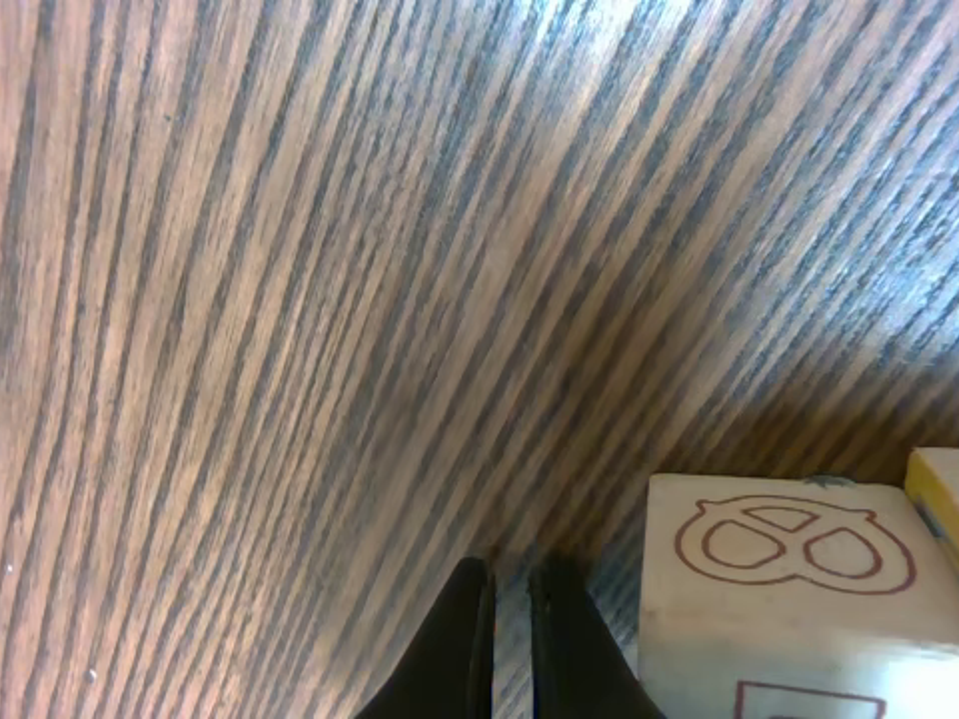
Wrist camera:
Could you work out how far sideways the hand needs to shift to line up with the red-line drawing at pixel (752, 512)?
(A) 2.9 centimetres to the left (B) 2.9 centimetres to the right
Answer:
(B) 2.9 centimetres to the right
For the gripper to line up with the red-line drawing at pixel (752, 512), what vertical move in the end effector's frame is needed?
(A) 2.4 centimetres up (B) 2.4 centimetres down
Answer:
(A) 2.4 centimetres up
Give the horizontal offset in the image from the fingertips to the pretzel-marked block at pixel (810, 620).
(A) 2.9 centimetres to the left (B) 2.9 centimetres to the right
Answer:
(B) 2.9 centimetres to the right
